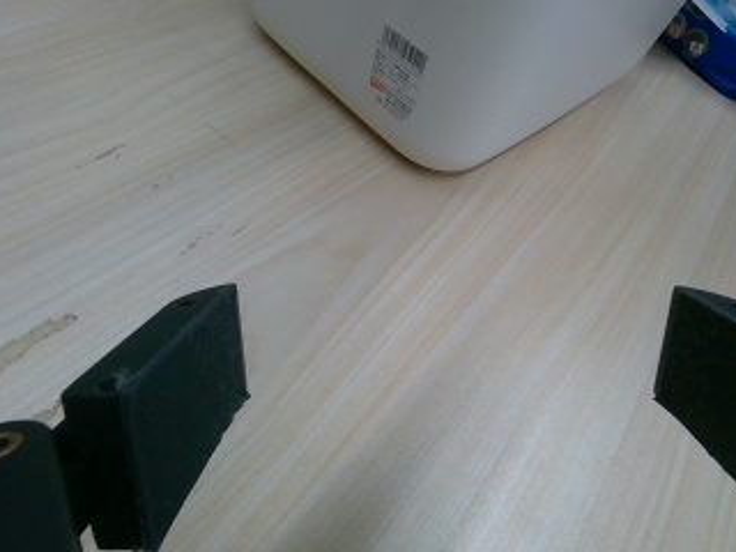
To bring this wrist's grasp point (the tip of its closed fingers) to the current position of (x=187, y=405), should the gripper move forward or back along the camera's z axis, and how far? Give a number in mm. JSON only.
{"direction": "back", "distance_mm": 35}

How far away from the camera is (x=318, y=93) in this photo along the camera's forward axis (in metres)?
0.27

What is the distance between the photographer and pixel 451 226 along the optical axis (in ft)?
0.78

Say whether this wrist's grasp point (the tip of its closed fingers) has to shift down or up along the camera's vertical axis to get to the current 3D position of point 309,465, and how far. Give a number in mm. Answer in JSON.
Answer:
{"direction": "down", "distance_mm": 55}

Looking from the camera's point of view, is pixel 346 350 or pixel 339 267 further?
pixel 339 267

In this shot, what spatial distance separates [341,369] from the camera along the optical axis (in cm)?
18.7

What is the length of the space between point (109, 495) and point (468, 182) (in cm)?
22.4

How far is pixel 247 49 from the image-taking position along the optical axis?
0.28m

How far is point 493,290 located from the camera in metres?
0.22

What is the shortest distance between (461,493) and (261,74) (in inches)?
8.85

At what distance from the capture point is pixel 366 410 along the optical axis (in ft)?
0.59

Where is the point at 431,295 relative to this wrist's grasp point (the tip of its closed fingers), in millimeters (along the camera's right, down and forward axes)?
(9, 1, 101)

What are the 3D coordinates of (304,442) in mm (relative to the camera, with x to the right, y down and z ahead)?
(-21, 56, 169)

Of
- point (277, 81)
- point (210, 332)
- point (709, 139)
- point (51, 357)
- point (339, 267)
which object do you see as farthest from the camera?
point (709, 139)

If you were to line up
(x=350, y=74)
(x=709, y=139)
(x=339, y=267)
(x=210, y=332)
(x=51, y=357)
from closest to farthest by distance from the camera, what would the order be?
(x=210, y=332) → (x=51, y=357) → (x=339, y=267) → (x=350, y=74) → (x=709, y=139)

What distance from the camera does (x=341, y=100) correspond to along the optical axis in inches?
10.27

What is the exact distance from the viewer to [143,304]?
0.18m

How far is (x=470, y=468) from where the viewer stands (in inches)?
6.91

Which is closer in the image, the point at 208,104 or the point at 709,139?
the point at 208,104

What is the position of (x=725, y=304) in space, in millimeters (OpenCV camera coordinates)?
(62, 5, 81)

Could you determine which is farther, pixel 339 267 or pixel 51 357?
pixel 339 267

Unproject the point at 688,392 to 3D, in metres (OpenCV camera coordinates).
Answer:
(0.059, 0.021, 0.087)

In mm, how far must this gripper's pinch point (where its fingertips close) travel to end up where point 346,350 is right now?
86

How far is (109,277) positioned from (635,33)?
30.3 centimetres

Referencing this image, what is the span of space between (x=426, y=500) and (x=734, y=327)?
0.12m

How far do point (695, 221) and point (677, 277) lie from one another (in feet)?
0.18

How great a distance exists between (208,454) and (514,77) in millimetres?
190
